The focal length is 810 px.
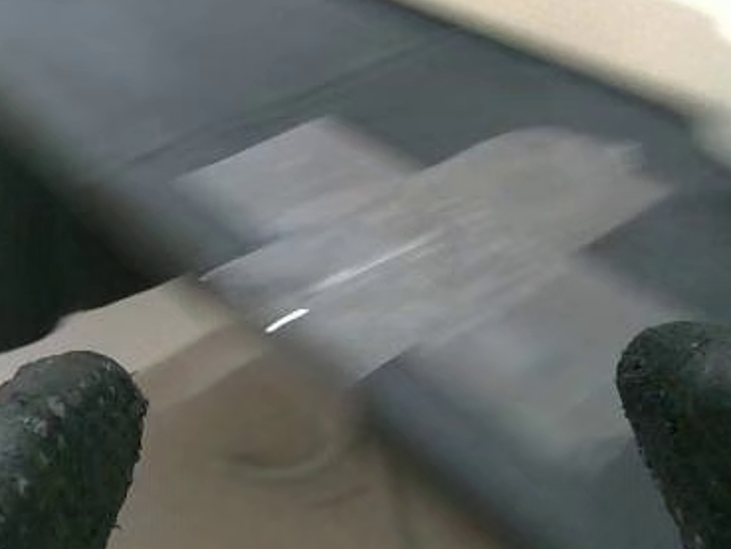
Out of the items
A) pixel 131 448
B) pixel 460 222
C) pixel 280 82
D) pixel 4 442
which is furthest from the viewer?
pixel 280 82

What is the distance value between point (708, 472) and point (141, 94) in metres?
0.262

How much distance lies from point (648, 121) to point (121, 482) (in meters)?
0.224

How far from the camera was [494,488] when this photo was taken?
0.522 feet

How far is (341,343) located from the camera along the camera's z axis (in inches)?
7.62

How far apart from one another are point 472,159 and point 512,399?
100mm

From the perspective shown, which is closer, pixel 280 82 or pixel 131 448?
pixel 131 448

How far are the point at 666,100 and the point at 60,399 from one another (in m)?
0.248

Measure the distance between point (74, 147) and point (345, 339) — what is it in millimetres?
139

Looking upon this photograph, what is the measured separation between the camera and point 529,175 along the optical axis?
246 millimetres

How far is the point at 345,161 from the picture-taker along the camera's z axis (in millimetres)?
256

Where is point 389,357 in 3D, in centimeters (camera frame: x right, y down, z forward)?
(0.5, 2.0, 18.8)

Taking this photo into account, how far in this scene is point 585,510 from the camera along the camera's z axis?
0.503ft

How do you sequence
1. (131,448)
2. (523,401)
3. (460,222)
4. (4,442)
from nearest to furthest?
(4,442)
(131,448)
(523,401)
(460,222)

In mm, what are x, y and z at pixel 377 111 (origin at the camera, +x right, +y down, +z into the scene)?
(4, -56, 280)

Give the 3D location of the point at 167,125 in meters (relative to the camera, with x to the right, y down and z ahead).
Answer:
(-0.071, -0.052, 0.280)

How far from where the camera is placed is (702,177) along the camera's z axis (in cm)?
24.0

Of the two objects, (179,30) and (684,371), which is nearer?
(684,371)

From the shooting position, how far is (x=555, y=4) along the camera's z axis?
296mm

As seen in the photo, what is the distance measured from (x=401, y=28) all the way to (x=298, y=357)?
18.9 cm

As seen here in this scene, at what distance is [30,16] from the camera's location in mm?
357

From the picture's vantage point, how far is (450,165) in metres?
0.251

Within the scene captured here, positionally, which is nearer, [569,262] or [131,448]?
[131,448]
